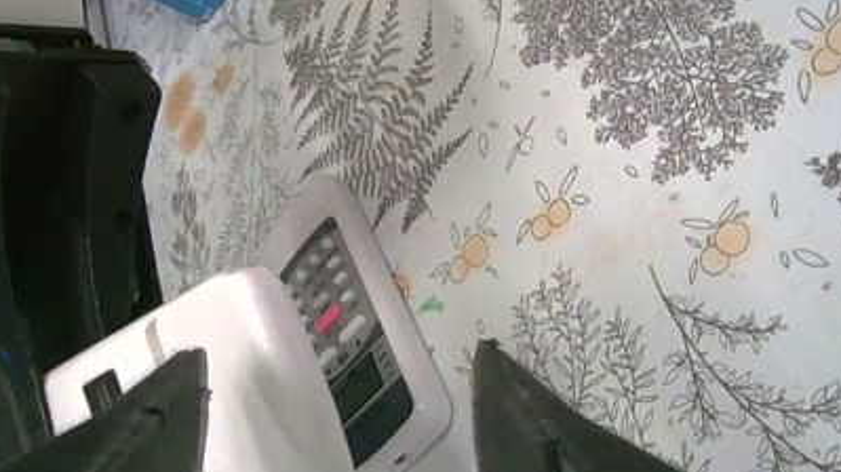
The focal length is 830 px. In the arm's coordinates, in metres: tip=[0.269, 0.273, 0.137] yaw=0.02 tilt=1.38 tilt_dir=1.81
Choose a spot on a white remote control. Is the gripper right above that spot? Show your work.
White remote control: pixel (393, 399)
Going straight down, the gripper lands at: (688, 450)
Gap right in the picture: about -0.095 m
Gap up in the picture: about 0.030 m
Picture right, in the arm's axes = (cos(yaw), sin(yaw)) = (cos(0.02), sin(0.02)) = (1.000, 0.020)
Picture up, in the arm's axes = (-sin(yaw), cos(yaw)) = (-0.020, 1.000)
Move = gap right * picture right + gap up * picture up = -0.095 * (1.000, 0.020) + 0.030 * (-0.020, 1.000) = (-0.096, 0.028) m
New position = tip + move = (0.269, 0.273) + (-0.096, 0.028) = (0.173, 0.301) m
Length of the move = sqrt((-0.096)^2 + 0.028^2) = 0.100 m
Lined up (within 0.02 m)? 0.100 >= 0.02, so no
